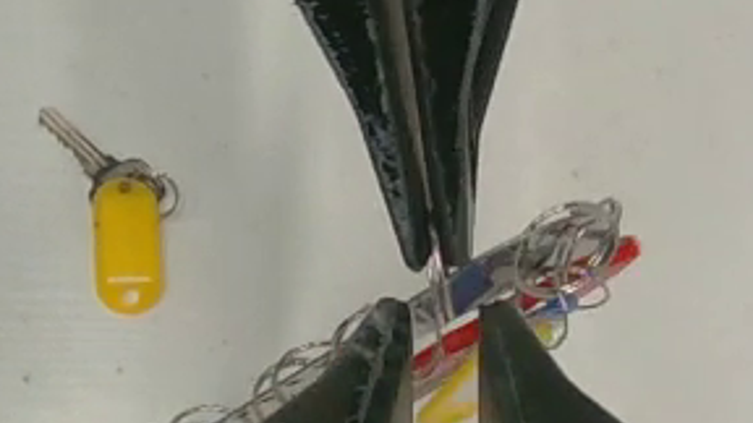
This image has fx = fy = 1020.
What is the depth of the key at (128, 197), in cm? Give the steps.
True size ≈ 3.1 cm
Edge pixels: (92, 210), (173, 183)
Size in pixels = sqrt((173 - 92)^2 + (210 - 183)^2) = 85 px
Depth = focal length * true size / size in pixels = 1020 * 3.1 / 85 = 37.2 cm
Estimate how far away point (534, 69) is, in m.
0.457
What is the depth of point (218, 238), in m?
0.370
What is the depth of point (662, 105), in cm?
48.0
